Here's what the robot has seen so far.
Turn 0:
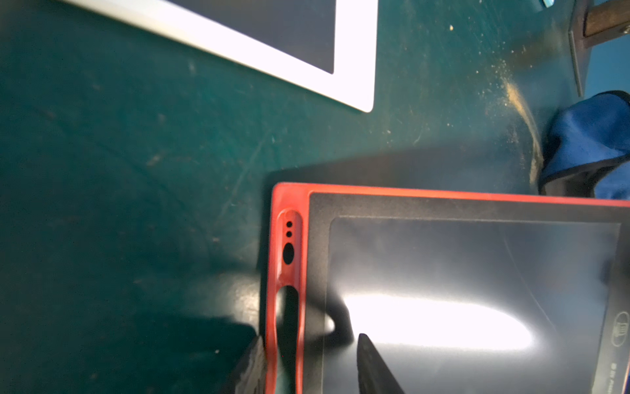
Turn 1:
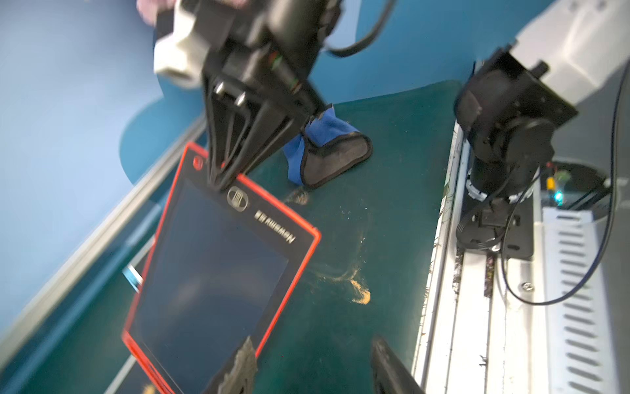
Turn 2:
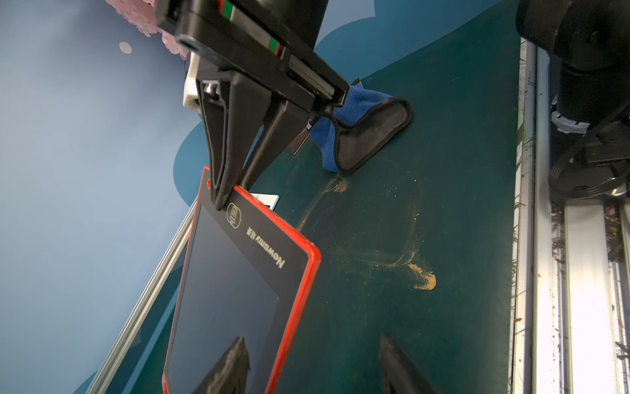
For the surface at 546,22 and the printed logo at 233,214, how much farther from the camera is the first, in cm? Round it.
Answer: about 3 centimetres
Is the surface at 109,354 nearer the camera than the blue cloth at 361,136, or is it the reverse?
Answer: the blue cloth at 361,136
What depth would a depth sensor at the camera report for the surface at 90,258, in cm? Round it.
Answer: about 50 centimetres
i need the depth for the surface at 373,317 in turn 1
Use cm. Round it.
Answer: about 27 centimetres
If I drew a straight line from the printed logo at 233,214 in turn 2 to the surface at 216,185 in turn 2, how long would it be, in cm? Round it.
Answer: about 2 centimetres
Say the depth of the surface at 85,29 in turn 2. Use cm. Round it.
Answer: about 48 centimetres
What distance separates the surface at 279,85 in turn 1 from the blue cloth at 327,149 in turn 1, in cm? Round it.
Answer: about 31 centimetres
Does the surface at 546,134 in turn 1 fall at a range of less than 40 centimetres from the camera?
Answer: yep
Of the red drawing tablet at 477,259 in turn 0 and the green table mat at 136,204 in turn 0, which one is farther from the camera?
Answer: the red drawing tablet
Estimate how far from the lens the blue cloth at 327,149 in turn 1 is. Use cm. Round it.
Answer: about 44 centimetres
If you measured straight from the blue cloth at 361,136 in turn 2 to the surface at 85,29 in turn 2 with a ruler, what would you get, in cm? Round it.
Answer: about 64 centimetres
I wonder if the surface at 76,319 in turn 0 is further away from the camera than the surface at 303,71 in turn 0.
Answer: nope
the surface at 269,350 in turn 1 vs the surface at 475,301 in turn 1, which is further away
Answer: the surface at 269,350 in turn 1
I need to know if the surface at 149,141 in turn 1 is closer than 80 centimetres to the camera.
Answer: yep
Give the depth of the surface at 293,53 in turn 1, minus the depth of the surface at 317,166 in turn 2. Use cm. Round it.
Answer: -35 centimetres
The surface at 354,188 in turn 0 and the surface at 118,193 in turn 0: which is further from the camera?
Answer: the surface at 354,188 in turn 0
